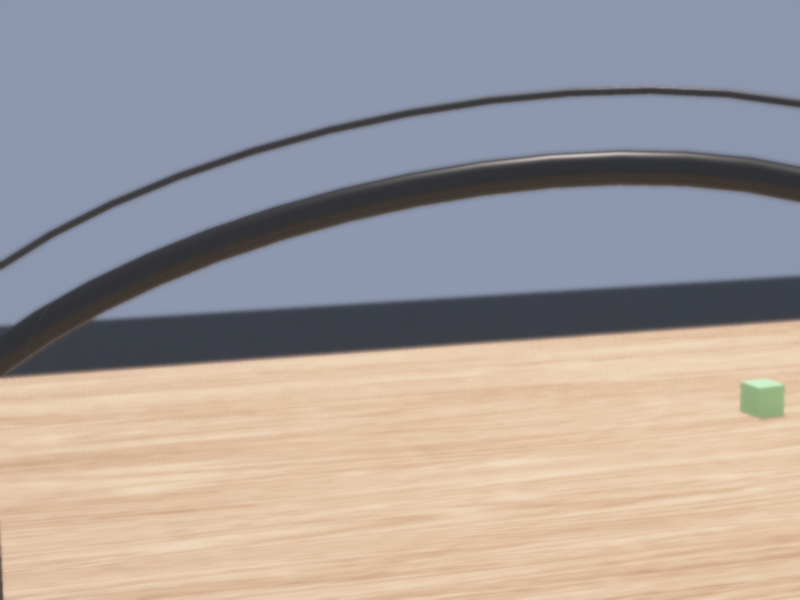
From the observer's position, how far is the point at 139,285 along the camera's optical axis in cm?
64.1

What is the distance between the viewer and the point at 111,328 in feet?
16.422

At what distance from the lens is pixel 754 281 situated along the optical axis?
5.754 metres

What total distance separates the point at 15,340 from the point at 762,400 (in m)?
0.515

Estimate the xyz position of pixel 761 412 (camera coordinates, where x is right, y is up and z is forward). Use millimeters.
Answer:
(202, -63, 1029)

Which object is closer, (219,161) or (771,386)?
(219,161)

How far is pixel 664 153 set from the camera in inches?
24.96

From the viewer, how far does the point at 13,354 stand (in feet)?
2.099

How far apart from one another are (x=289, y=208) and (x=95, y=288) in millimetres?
73

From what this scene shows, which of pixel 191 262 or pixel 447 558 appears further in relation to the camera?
pixel 447 558

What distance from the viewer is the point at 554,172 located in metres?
0.635

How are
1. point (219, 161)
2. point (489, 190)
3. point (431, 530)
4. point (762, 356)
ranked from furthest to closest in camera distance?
point (762, 356), point (431, 530), point (219, 161), point (489, 190)

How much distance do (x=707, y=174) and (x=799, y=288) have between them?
5120mm

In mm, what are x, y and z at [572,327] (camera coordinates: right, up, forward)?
(470, -75, 5014)

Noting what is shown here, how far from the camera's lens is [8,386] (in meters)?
1.109

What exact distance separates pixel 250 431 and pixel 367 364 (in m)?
0.183

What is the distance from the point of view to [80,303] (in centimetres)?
64.0

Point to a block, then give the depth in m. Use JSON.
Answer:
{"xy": [762, 398], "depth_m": 1.027}
